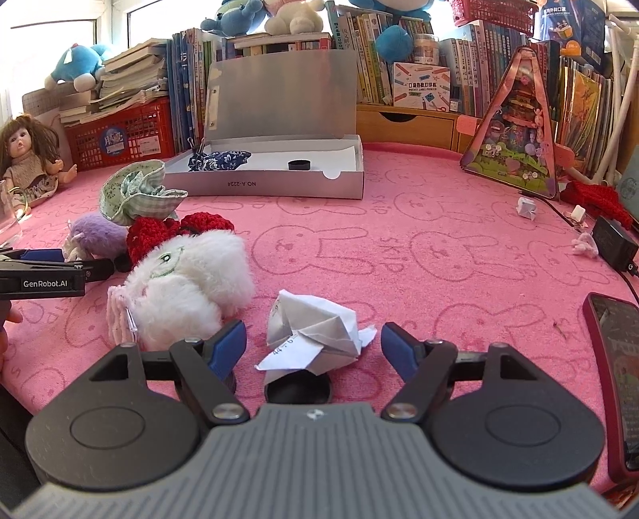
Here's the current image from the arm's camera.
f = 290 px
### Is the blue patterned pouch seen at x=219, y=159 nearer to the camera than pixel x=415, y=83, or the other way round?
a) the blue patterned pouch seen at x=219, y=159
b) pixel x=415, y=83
a

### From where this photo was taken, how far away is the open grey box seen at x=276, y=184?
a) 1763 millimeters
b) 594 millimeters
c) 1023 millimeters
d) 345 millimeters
d

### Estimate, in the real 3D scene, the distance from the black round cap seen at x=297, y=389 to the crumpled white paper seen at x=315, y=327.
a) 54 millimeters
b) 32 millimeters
b

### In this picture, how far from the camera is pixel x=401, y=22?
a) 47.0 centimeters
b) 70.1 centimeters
a

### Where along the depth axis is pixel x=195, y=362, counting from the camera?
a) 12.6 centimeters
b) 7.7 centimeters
b

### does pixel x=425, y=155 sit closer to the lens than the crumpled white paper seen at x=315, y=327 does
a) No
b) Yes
a

